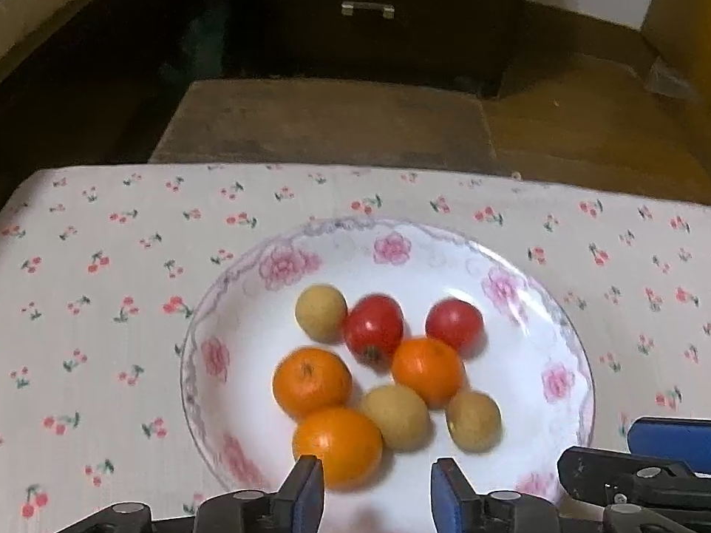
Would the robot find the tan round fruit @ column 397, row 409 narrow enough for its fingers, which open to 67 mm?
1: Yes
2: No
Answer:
1
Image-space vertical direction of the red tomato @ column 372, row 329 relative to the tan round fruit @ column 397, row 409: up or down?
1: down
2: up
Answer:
2
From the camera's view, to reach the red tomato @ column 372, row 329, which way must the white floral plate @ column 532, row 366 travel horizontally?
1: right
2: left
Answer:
2
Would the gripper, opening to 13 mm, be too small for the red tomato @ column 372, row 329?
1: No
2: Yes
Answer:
2
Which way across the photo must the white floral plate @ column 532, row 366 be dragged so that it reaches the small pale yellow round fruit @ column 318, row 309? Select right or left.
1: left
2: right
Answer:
1
